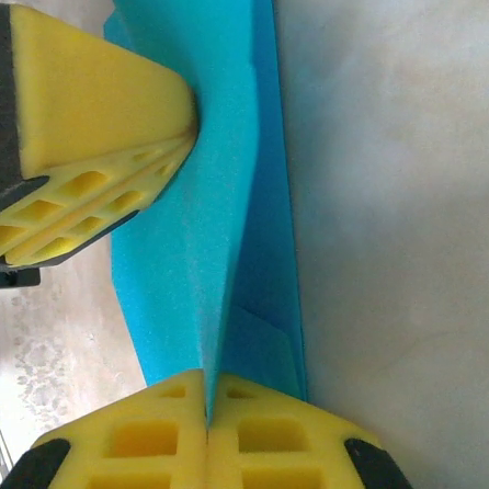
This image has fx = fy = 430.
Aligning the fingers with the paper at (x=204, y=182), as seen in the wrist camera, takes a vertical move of 4 cm up.
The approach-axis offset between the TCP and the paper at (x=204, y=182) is 2 cm.
